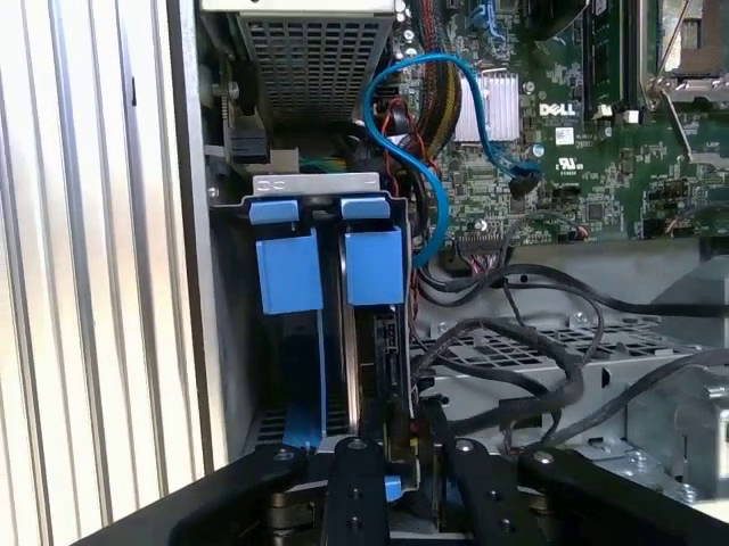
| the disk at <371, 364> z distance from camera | 17.0 centimeters |
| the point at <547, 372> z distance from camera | 23.7 centimeters |
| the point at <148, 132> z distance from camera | 29.1 centimeters |
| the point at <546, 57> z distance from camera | 30.6 centimeters |
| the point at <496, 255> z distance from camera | 31.3 centimeters |
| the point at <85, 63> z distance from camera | 28.3 centimeters |
